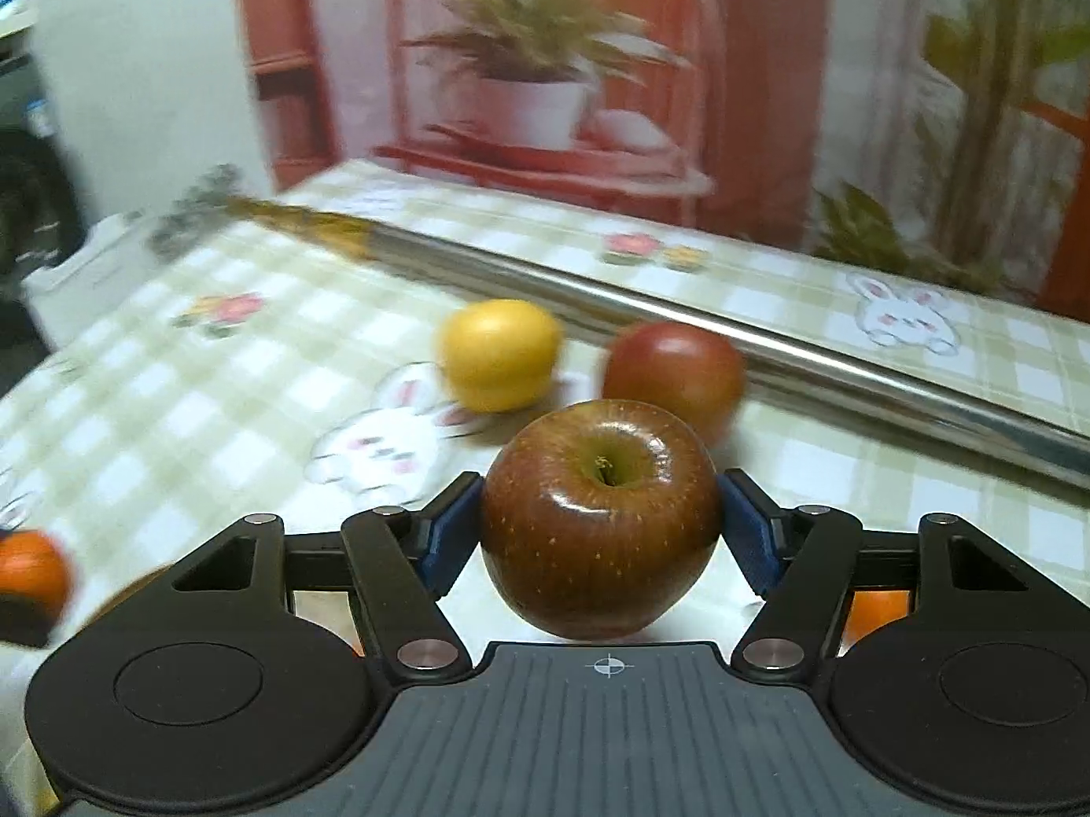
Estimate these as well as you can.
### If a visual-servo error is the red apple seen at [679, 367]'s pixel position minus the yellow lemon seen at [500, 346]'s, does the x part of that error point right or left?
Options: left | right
right

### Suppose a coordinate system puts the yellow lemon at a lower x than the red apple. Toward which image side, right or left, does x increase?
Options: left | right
right

